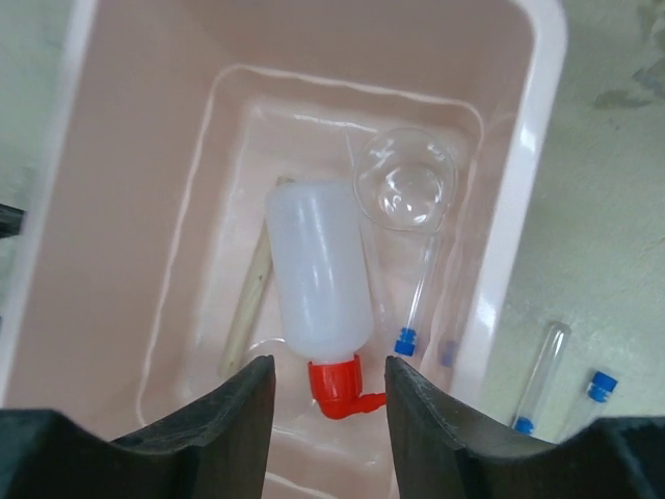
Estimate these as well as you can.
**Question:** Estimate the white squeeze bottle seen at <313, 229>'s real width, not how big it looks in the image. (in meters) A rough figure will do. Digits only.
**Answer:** 0.06

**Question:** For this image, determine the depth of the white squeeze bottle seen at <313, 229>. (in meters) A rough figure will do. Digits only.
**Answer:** 0.27

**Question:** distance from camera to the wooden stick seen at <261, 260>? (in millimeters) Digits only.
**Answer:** 326

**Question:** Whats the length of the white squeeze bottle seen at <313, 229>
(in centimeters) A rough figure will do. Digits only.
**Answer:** 15

